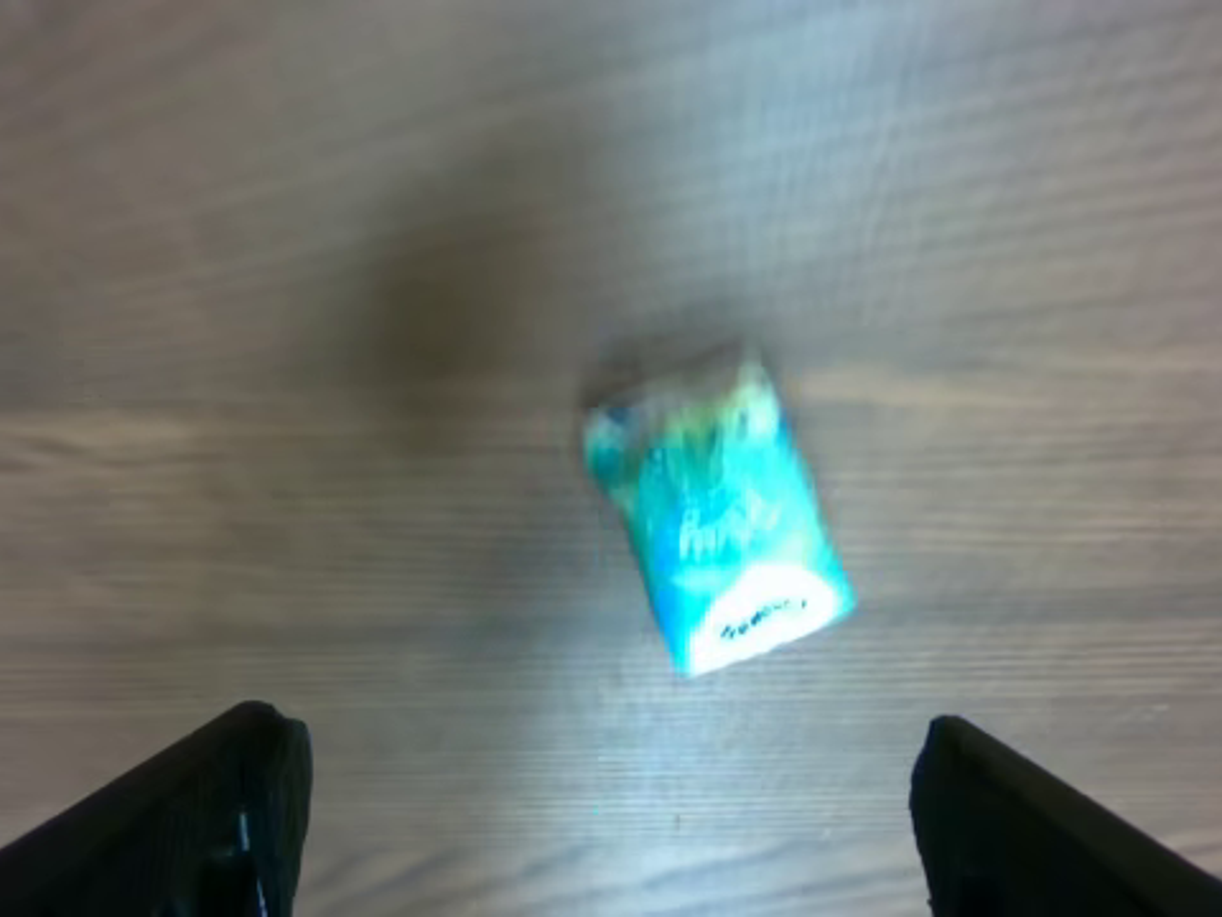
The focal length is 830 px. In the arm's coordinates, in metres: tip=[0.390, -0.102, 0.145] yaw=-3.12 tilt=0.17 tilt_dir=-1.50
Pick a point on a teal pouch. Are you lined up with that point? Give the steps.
Teal pouch: at (696, 467)
Spot straight below the gripper: (602, 447)
Error right in the image ≈ 0.023 m
Error up in the image ≈ 0.001 m
Image right, in the arm's axes = (cos(yaw), sin(yaw)) = (cos(-3.12), sin(-3.12)) = (-1.000, -0.022)
Image up, in the arm's axes = (-sin(yaw), cos(yaw)) = (0.022, -1.000)
Move = error right × image right + error up × image up = 0.023 × (-1.000, -0.022) + 0.001 × (0.022, -1.000) = (-0.023, -0.002) m
Target = tip + move = (0.390, -0.102) + (-0.023, -0.002) = (0.367, -0.104) m
Length of the move = √((-0.023)² + (-0.002)²) = 0.023 m
Lined up (within 0.02 m)? 0.023 ≥ 0.02, so no
